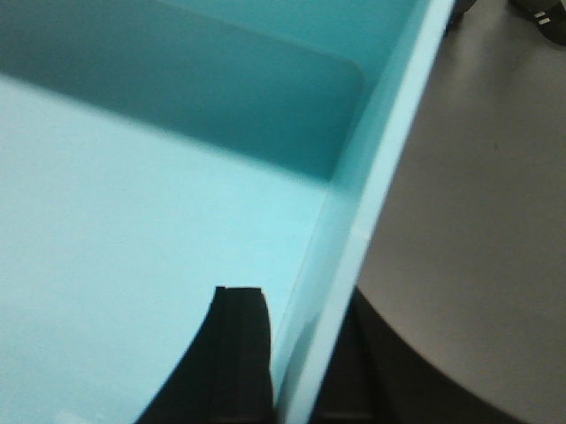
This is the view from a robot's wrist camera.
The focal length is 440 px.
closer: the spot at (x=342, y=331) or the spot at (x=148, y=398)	spot at (x=342, y=331)
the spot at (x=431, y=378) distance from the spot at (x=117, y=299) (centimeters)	16.7
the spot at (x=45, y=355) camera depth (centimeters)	20.1
